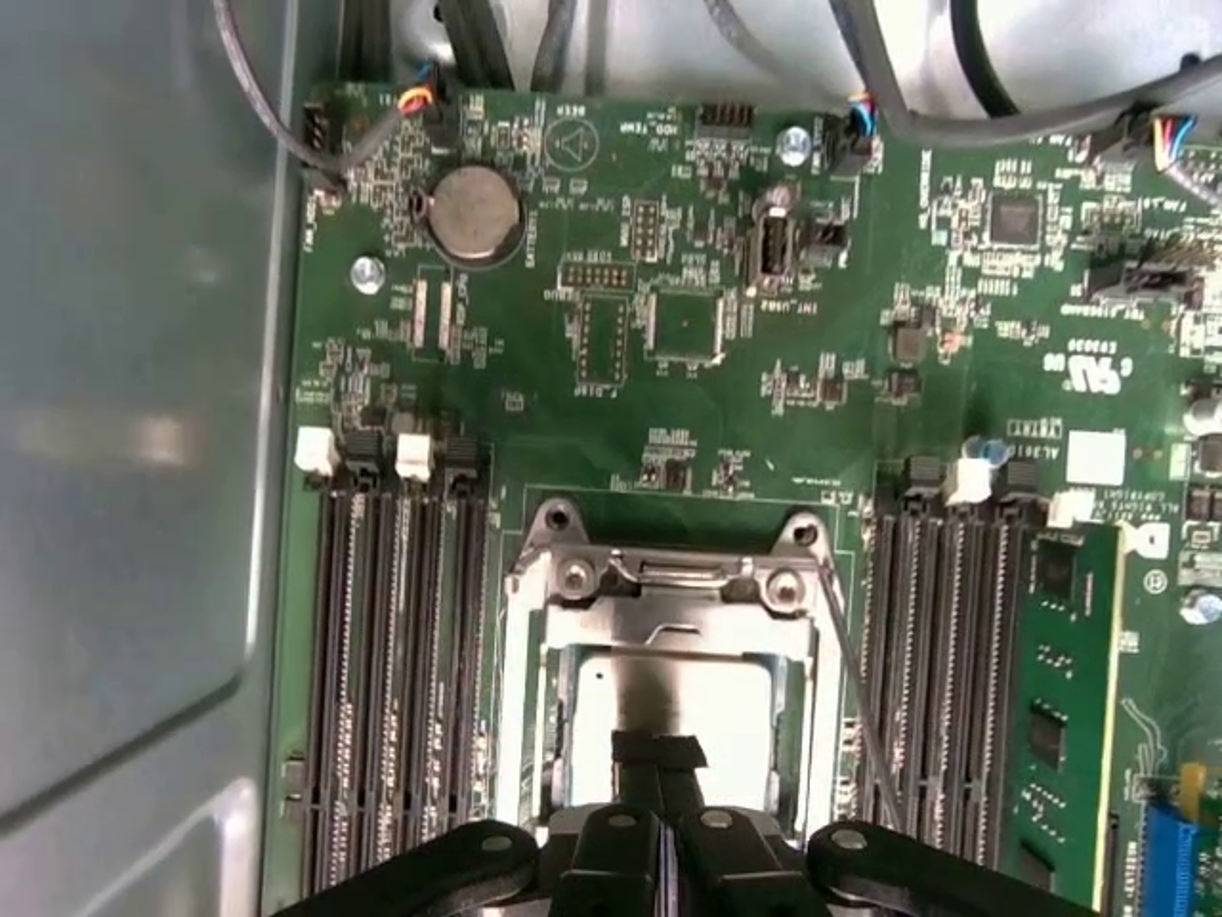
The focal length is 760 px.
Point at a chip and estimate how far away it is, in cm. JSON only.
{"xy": [1016, 214], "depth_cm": 17.1}
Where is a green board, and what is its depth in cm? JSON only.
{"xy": [613, 354], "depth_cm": 17.1}
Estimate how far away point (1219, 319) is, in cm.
17.2
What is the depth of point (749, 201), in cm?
17.1
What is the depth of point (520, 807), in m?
0.170
